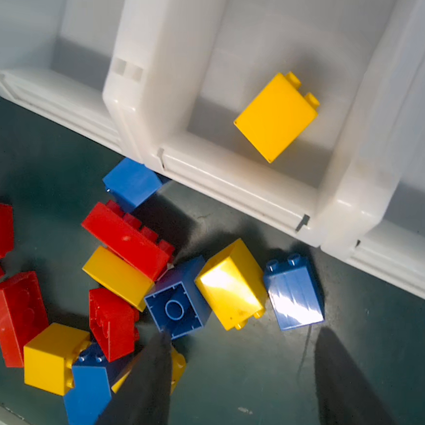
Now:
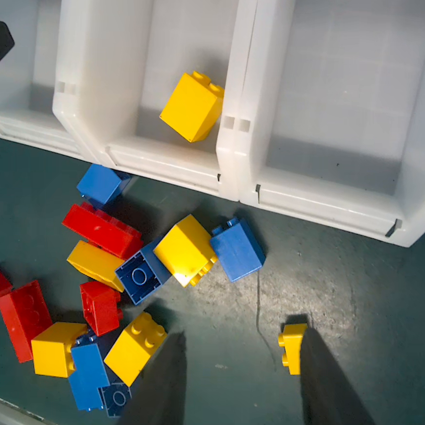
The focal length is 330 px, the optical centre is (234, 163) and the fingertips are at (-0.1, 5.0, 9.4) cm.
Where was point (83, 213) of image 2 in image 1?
[110, 217]
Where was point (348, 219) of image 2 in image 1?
out of view
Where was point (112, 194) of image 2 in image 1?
[147, 198]
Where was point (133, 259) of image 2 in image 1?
[171, 289]
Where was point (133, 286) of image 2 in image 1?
[166, 320]
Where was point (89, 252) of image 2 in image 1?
[110, 263]
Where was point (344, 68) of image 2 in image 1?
out of view
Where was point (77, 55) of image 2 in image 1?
[150, 29]
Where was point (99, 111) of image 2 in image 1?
[160, 104]
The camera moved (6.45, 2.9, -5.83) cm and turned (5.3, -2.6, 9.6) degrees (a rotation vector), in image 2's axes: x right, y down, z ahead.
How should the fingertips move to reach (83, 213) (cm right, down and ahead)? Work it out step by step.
Match in image 1: (110, 217)
Lens distortion: small
With the camera's turn undone = (110, 217) rotated by (-5.3, 2.6, -9.6) degrees = (137, 267)
Parallax in x = 137 - 83 = 54 px
Pixels from centre = 137 - 234 = -97 px
Depth = (focal length * move right - pixels from centre * move ahead) / parallax = (330 * 6.45 - (-97) * (-5.83)) / 54 = (2128.5 - 565.51) / 54 = 1562.99 / 54 = 28.9 cm
Right of the camera ~ -13.3 cm
Down from the camera ~ 4.1 cm
Offset = (right, down, depth) - fingertips = (-13.3, 4.1, 28.9) - (-0.1, 5.0, 9.4) = (-13.2, -0.9, 19.5) cm
Between the fingers? no
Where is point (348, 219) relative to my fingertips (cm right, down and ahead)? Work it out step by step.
Match in image 1: out of view, so can't triangulate
Depth ~ 22.0 cm
Right of the camera ~ 7.6 cm
Down from the camera ~ 3.5 cm
Offset = (right, down, depth) - fingertips = (7.6, 3.5, 22.0) - (-0.1, 5.0, 9.4) = (7.7, -1.5, 12.6) cm
Between the fingers? no
